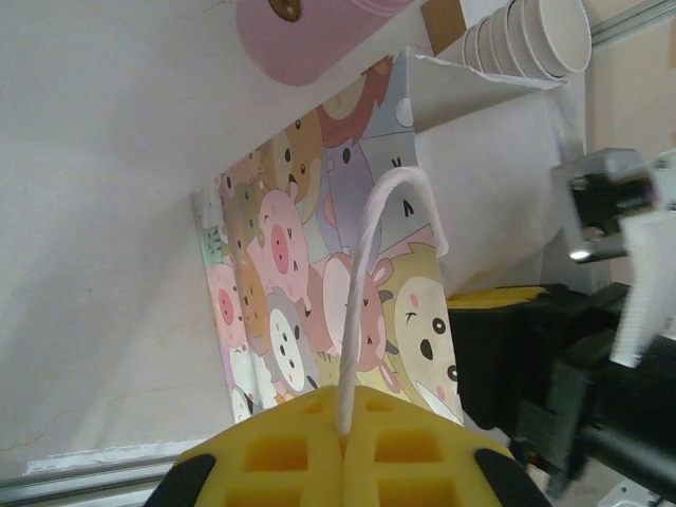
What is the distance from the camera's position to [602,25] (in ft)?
2.73

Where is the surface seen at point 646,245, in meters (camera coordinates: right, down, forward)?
(0.104, -0.002, 0.138)

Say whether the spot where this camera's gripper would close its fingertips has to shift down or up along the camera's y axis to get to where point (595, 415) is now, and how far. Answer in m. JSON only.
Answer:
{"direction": "down", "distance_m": 0.024}

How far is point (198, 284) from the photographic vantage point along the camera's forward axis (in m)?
0.36

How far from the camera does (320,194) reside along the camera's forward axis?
182mm

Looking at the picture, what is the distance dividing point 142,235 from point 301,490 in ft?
1.06

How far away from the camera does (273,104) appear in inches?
16.23

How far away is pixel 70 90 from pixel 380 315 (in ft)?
1.00

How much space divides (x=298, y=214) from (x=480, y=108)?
0.338ft

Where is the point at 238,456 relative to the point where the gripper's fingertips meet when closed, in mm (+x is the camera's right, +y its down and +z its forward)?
(-17, -3, -30)

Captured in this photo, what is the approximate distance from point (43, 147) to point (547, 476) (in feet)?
1.20

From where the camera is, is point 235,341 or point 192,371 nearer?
point 235,341

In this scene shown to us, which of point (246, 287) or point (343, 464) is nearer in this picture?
point (343, 464)

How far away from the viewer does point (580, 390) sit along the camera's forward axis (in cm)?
13.5

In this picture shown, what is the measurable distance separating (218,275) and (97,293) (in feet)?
0.30

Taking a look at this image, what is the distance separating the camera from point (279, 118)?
415mm

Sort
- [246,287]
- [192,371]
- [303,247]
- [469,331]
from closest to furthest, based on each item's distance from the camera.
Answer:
1. [469,331]
2. [303,247]
3. [246,287]
4. [192,371]

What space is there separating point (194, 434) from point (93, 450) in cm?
7.4

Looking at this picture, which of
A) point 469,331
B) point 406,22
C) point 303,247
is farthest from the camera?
point 406,22

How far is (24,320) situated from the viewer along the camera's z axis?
0.948 feet

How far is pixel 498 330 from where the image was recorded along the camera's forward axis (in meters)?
0.17

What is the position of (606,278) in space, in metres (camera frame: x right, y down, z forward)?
(0.132, 0.013, 0.203)

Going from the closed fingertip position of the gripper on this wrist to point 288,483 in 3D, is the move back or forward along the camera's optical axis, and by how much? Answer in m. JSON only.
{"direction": "back", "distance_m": 0.035}

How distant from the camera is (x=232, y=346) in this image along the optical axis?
33.7 centimetres

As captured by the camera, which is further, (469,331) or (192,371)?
(192,371)

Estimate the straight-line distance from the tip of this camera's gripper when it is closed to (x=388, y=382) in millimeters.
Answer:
84

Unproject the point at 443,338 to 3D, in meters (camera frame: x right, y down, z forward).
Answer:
(0.036, 0.030, 0.143)
